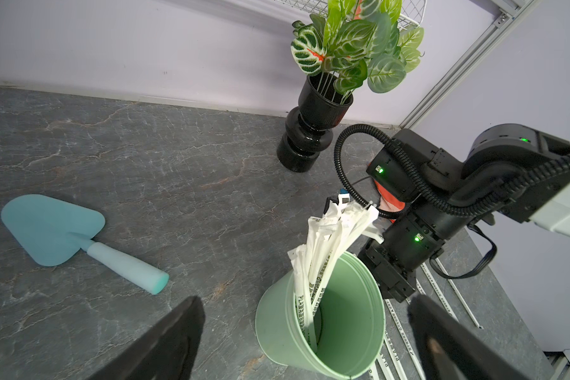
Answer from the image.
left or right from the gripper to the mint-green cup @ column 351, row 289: right
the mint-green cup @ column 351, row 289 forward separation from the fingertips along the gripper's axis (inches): 4.4
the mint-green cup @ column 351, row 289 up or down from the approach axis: down
